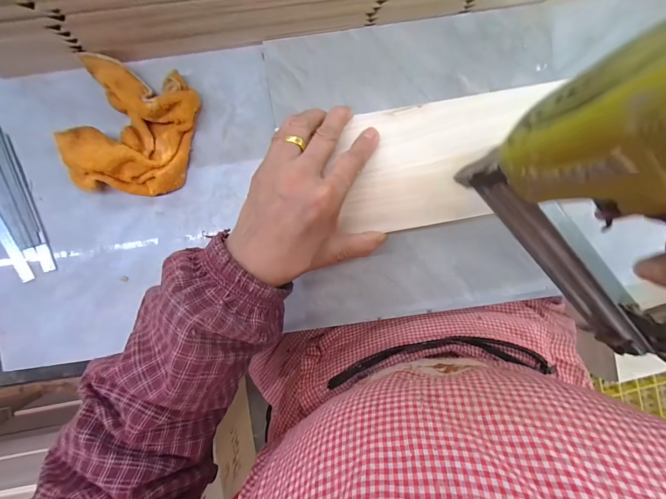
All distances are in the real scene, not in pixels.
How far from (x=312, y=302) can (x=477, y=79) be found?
290mm

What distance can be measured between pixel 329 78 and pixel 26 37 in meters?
0.268

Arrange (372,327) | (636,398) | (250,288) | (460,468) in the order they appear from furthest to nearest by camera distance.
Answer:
(636,398), (372,327), (250,288), (460,468)

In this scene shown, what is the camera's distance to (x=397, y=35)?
0.308 m

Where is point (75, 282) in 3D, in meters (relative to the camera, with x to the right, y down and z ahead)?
(-0.281, 0.036, 0.322)

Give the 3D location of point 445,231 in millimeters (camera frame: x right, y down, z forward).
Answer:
(120, -19, 315)

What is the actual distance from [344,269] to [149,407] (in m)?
0.198

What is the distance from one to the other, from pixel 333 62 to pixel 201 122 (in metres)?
0.150

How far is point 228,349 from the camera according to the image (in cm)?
18.9

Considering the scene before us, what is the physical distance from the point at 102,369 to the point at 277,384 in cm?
24.2

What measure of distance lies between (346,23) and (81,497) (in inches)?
16.37

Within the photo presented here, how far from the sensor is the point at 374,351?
0.311 metres

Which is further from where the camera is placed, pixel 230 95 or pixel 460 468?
pixel 230 95

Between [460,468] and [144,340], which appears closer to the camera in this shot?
[460,468]

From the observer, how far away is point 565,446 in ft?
0.418

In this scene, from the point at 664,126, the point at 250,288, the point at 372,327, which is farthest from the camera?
the point at 372,327

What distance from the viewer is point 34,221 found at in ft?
1.034

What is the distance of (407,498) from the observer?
12.3 centimetres

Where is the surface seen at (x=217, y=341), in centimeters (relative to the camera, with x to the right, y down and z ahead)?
(-7.1, 5.7, 18.3)

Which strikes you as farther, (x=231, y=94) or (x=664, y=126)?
(x=231, y=94)

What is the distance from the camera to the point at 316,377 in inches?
12.73

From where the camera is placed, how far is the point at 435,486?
0.123 meters

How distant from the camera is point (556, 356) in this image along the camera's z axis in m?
0.315
